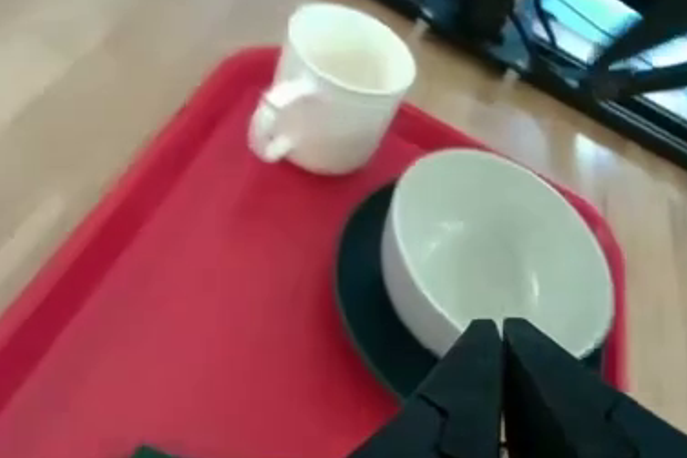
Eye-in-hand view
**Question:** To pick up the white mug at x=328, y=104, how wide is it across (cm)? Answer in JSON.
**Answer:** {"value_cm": 8.0}

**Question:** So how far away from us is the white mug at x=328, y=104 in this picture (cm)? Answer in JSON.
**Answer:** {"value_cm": 37.4}

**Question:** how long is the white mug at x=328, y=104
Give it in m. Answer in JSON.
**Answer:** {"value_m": 0.117}

